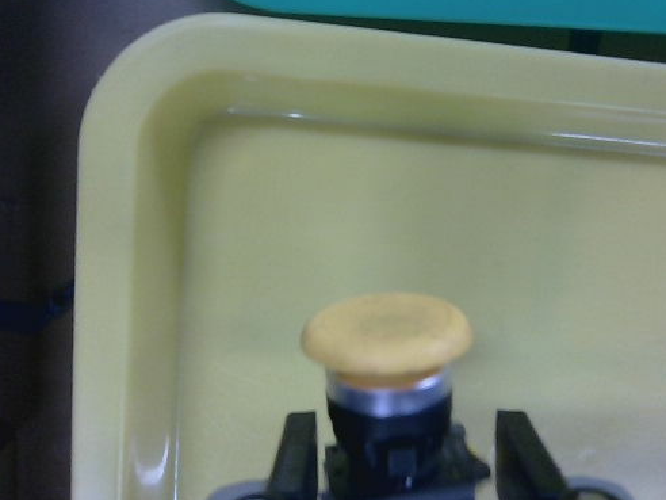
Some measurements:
<question>Point (276, 390): more than 130 mm from the lens or not?
(1) Yes
(2) No</question>
<answer>1</answer>
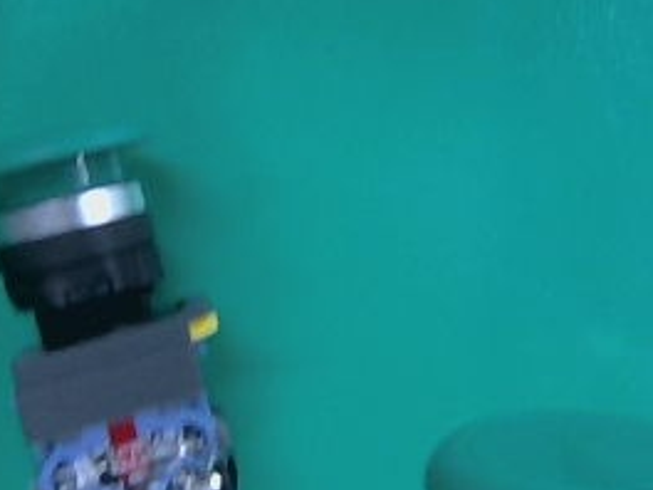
<question>Point (273, 248): more than 410 mm from the lens or not?
(1) No
(2) Yes</question>
<answer>1</answer>
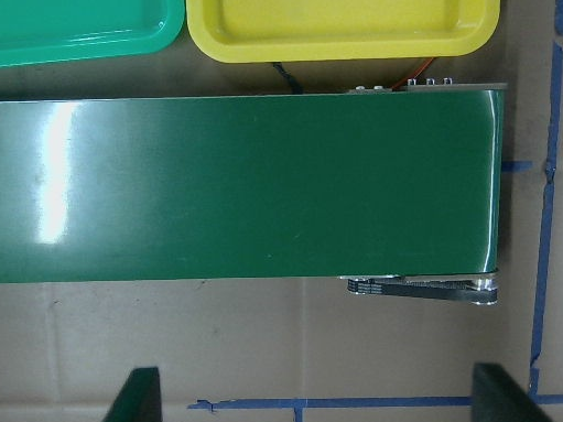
<question>Point (89, 86): more than 1000 mm from the lens or not?
(1) Yes
(2) No</question>
<answer>2</answer>
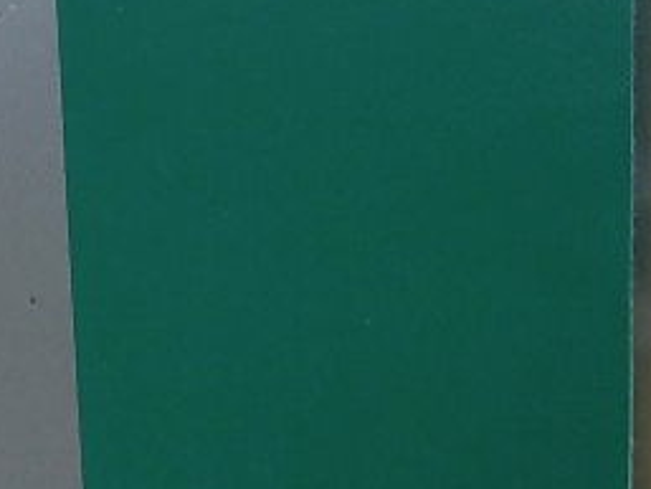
<question>Point (485, 1): more than 700 mm from the lens or not?
(1) Yes
(2) No</question>
<answer>2</answer>
